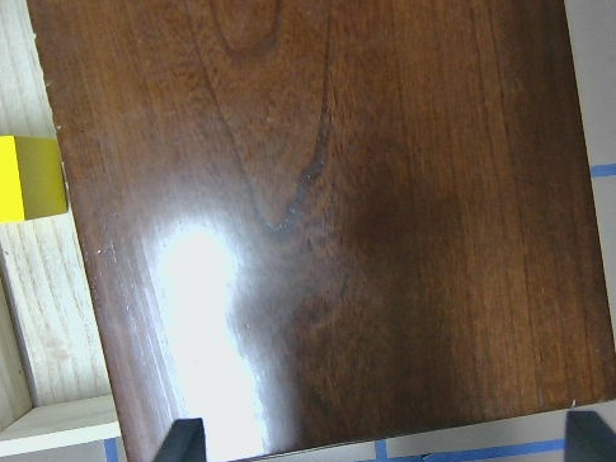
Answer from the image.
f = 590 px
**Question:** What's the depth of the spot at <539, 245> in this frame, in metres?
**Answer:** 0.277 m

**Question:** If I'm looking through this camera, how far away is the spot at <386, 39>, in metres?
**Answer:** 0.272 m

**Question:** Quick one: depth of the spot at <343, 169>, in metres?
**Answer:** 0.280 m

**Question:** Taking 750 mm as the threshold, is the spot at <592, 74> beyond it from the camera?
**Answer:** No

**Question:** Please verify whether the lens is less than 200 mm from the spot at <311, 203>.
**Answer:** No

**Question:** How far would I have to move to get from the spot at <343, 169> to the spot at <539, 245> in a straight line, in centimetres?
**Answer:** 10.1 cm

